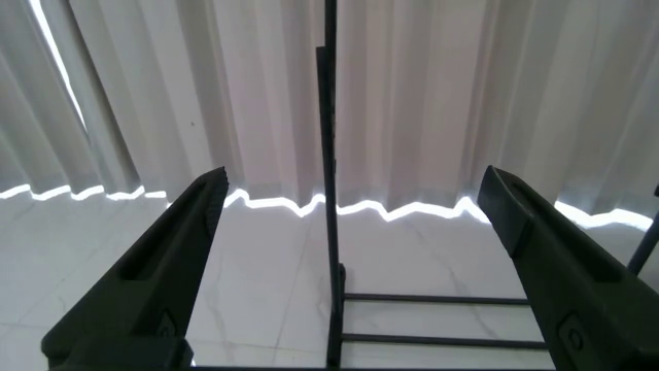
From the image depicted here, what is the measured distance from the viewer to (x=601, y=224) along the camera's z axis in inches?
48.02

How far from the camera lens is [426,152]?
4.028 feet

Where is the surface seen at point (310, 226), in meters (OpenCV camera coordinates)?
(-0.051, 0.148, 1.292)

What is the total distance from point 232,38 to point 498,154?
3.280 ft

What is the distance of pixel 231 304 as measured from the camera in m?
1.020

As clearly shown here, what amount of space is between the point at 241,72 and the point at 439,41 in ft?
2.139

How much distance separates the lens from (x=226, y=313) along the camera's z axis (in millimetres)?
998

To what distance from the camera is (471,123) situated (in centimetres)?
114.2

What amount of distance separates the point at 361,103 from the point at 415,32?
27.6cm

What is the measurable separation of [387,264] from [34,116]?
4.820 ft

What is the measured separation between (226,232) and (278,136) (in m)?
0.415

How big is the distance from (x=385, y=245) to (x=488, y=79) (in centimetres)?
65.1

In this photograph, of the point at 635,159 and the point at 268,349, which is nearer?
the point at 268,349

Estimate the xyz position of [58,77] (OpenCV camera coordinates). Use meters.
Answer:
(-0.985, -0.410, 1.230)

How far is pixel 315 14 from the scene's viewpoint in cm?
103.1

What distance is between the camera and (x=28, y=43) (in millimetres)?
1184

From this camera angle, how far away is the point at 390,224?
4.217 feet

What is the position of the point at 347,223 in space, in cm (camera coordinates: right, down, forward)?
(9.2, 13.7, 130.1)

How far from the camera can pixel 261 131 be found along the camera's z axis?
4.113 feet

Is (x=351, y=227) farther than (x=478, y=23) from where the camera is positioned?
Yes
